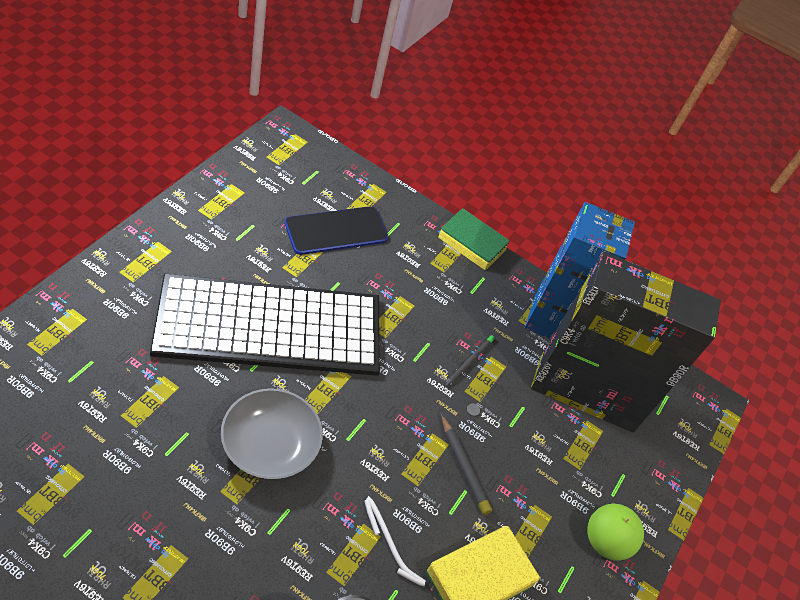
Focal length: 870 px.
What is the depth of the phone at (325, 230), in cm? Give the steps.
Real size ~ 14.7 cm
Edges: (289, 236), (382, 223)
Size in the image = sqrt((382 - 289)**2 + (236 - 223)**2) = 94 px
Distance from the camera = focal length * real size / size in the image = 870 * 14.7 / 94 = 136.1 cm
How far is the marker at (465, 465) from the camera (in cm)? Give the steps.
Real size ~ 14.7 cm
Edges: (440, 413), (488, 513)
Size in the image = sqrt((488 - 440)**2 + (513 - 413)**2) = 111 px
Distance from the camera = focal length * real size / size in the image = 870 * 14.7 / 111 = 115.2 cm
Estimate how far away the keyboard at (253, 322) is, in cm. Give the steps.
Real size ~ 29.9 cm
Edges: (156, 315), (378, 333)
Size in the image = sqrt((378 - 156)**2 + (333 - 315)**2) = 223 px
Distance from the camera = focal length * real size / size in the image = 870 * 29.9 / 223 = 116.7 cm
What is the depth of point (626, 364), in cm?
111.0
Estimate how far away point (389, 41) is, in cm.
257.6
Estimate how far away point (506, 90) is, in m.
2.90
